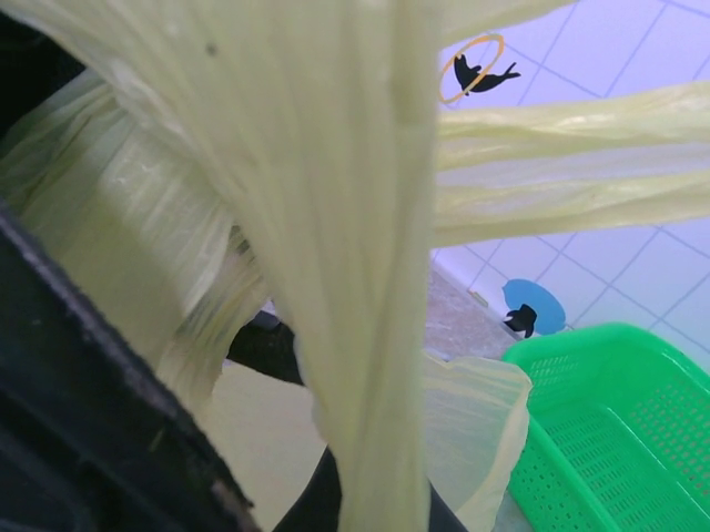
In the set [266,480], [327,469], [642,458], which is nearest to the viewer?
[327,469]

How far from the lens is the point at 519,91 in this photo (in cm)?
51.4

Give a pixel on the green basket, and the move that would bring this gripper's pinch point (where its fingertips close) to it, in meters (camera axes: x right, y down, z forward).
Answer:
(621, 432), offset (0.283, 0.146, 0.371)

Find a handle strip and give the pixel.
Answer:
(366, 333)

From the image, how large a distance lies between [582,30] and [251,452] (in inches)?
20.50

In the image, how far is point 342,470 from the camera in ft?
0.210

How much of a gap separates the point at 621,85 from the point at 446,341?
0.327 metres

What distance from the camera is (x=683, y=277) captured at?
44.4cm

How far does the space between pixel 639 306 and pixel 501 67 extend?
32.1cm

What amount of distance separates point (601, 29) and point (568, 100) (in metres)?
0.072

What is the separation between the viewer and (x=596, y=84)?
459 millimetres

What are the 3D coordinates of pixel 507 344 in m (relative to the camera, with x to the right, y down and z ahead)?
(0.183, 0.096, 0.534)

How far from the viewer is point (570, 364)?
0.424 m

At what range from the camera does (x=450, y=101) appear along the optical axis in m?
0.578

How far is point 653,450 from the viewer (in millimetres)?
452

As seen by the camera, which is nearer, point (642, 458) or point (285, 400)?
point (285, 400)

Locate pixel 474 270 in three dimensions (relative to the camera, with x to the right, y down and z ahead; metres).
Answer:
(0.163, 0.006, 0.616)

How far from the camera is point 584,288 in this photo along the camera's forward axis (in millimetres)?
516

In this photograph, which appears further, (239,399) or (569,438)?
(569,438)
